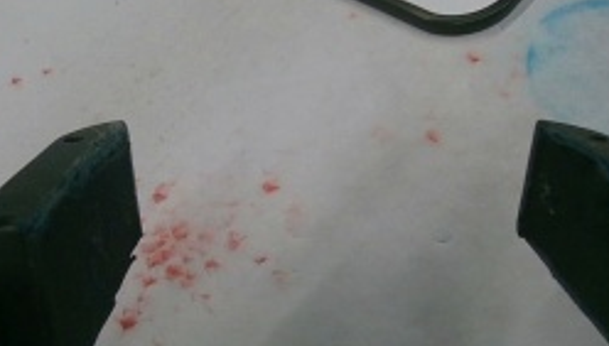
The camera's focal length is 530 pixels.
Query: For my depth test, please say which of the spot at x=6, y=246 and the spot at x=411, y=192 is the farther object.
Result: spot at x=411, y=192
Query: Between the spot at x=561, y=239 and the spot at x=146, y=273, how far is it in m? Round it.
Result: 0.10
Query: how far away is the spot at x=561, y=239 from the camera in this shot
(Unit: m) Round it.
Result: 0.09
